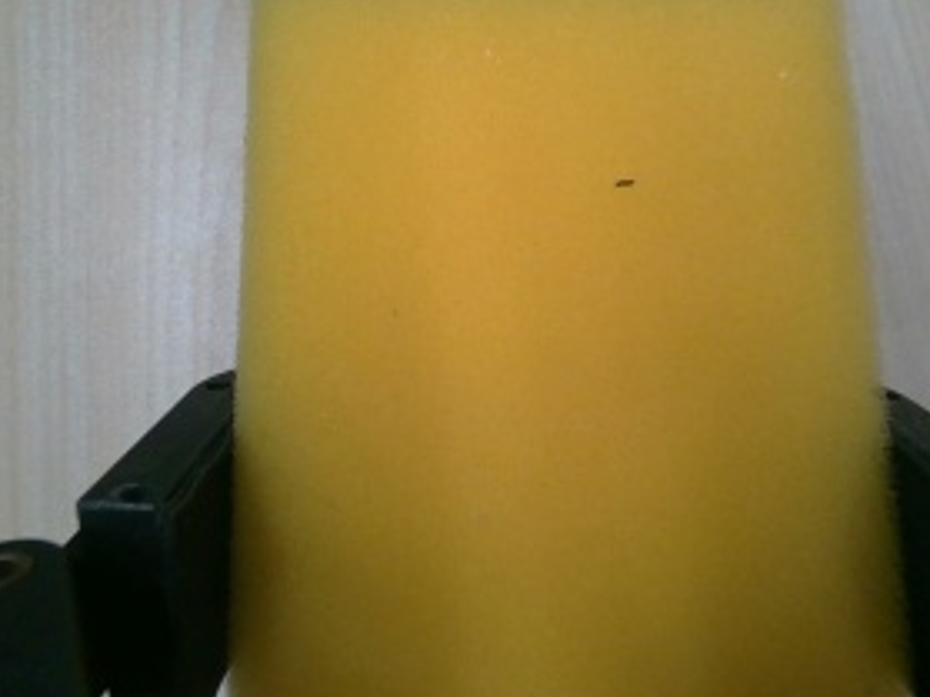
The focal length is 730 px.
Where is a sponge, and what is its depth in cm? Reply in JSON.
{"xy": [561, 368], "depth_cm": 7.5}
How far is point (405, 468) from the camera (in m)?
0.07
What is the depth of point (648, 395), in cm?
7.4
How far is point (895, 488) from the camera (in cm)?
7.6
